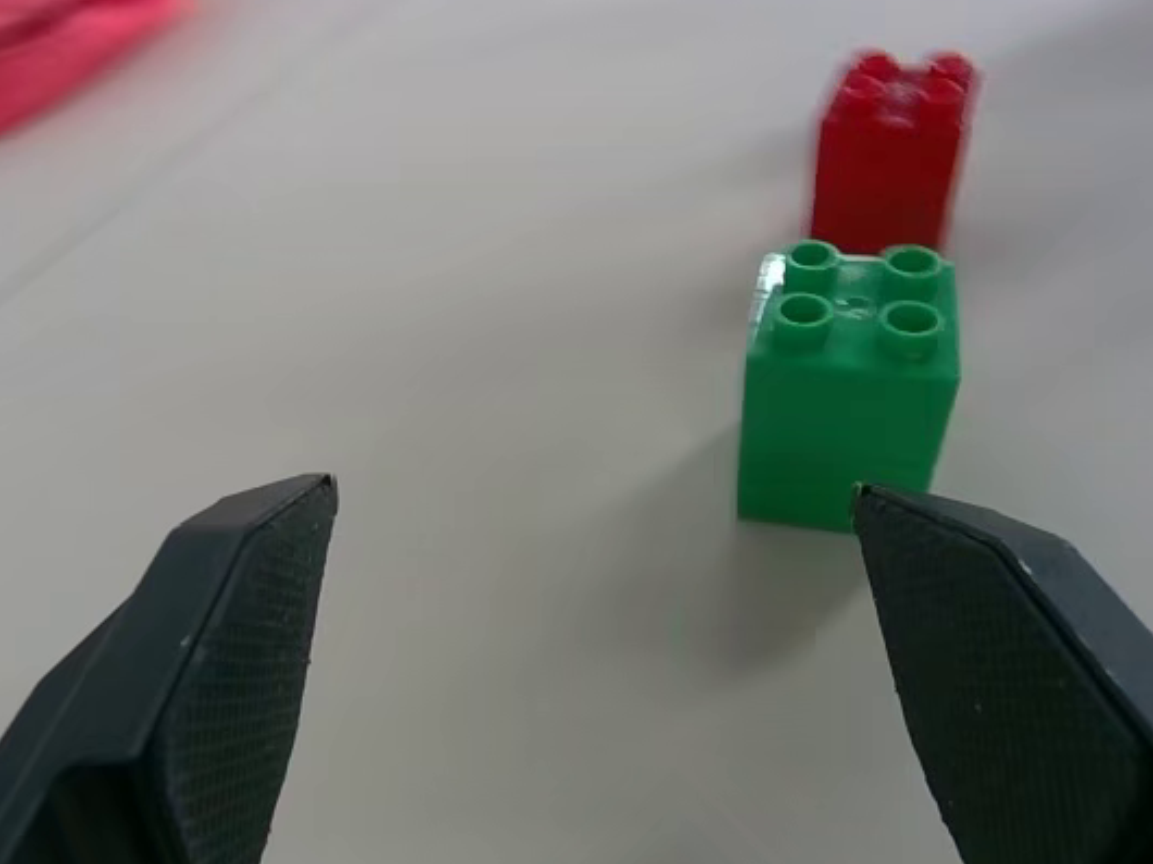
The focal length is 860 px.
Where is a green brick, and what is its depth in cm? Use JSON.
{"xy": [853, 364], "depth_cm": 14.1}
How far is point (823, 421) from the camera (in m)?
0.148
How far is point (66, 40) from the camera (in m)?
0.390
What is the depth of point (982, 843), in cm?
7.3
